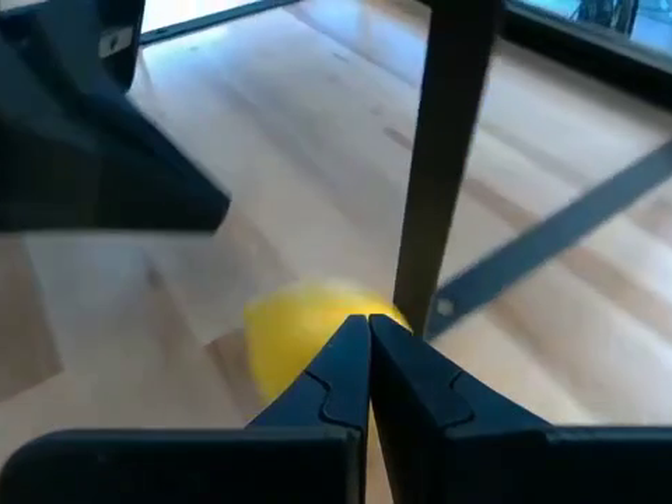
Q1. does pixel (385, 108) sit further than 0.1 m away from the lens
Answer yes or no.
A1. yes

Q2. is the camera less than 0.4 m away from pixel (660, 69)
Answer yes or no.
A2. yes

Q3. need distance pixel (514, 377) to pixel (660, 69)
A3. roughly 0.214 m

